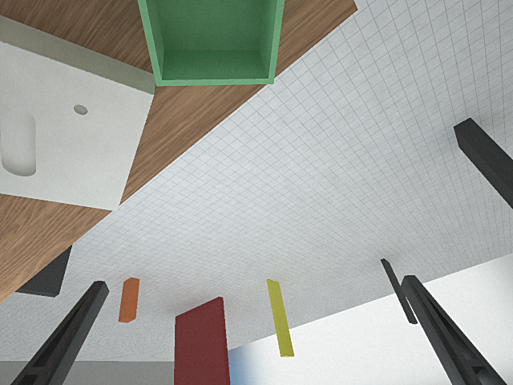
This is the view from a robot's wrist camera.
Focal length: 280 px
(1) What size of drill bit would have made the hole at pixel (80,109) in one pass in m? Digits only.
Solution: 0.013
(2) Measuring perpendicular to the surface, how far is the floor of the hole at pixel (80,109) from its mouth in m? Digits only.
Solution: 0.005
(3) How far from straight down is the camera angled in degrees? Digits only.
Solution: 52
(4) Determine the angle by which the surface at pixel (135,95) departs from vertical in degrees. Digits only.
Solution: 90
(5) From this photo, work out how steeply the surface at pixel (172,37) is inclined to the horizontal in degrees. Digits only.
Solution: 0
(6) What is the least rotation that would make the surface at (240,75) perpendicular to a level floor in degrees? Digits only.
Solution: 3
